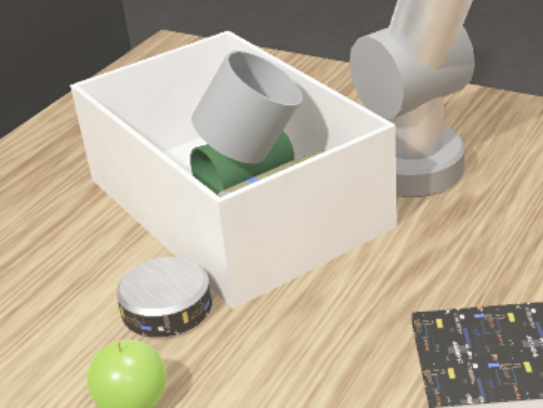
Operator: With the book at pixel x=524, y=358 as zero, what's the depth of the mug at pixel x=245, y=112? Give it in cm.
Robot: 15cm.
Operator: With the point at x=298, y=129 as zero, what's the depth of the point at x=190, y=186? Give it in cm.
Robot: -20cm.
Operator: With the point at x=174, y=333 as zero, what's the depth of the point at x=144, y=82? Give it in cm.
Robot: 23cm.
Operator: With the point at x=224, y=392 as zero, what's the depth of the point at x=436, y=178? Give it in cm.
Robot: 21cm.
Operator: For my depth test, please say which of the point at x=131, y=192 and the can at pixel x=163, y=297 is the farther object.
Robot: The point at x=131, y=192.
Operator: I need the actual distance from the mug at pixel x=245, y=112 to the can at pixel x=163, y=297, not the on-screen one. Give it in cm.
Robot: 20cm.
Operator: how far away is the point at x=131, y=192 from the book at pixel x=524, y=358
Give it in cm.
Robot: 45cm.
